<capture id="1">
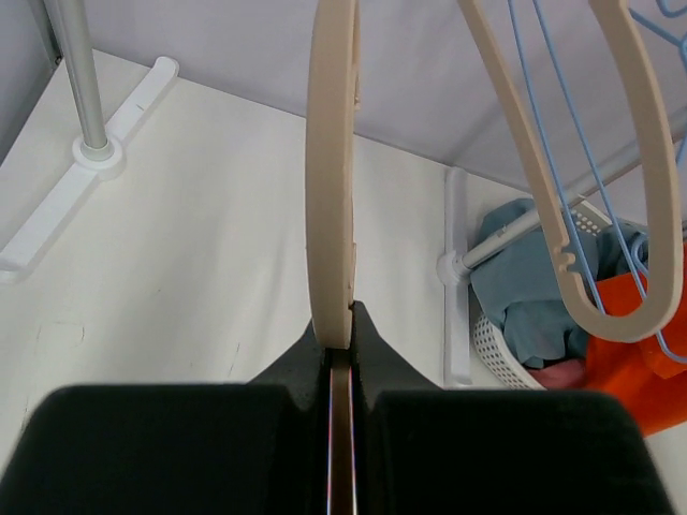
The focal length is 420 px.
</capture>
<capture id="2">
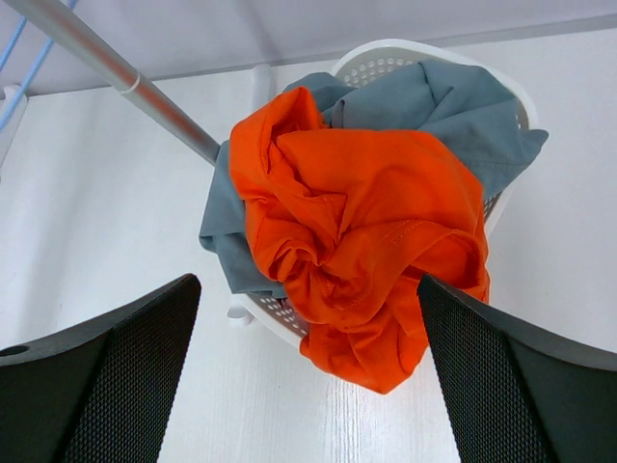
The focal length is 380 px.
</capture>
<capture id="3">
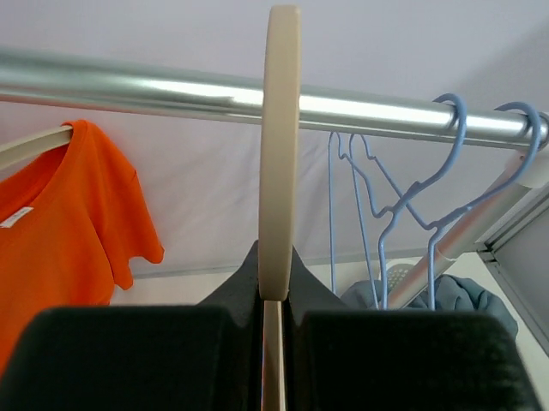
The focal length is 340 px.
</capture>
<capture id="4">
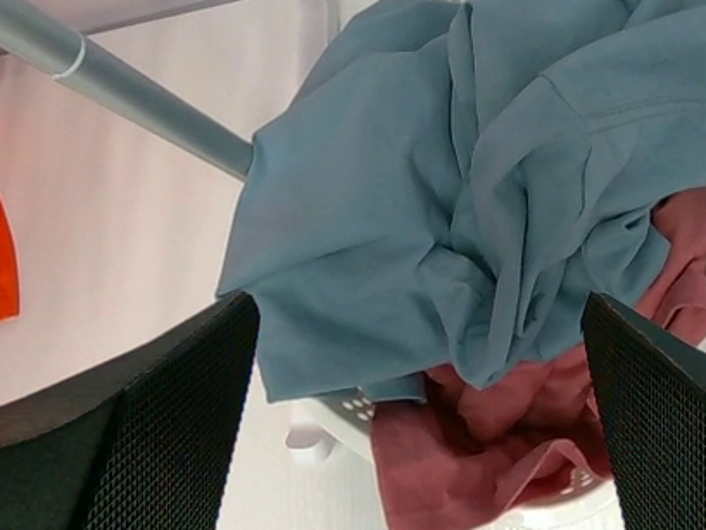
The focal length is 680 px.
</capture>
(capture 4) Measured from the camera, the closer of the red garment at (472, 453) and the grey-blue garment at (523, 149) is the grey-blue garment.
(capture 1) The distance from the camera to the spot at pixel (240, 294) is 53.6 cm.
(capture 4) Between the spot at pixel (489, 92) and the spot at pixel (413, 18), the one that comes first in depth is the spot at pixel (489, 92).
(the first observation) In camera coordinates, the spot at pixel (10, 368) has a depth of 42.4 cm.
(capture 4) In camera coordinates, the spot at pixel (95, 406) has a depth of 9.0 cm.
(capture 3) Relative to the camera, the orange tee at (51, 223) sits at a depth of 34.2 cm.
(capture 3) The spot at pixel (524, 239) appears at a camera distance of 81.4 cm.
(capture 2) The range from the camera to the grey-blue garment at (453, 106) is 32.7 cm.
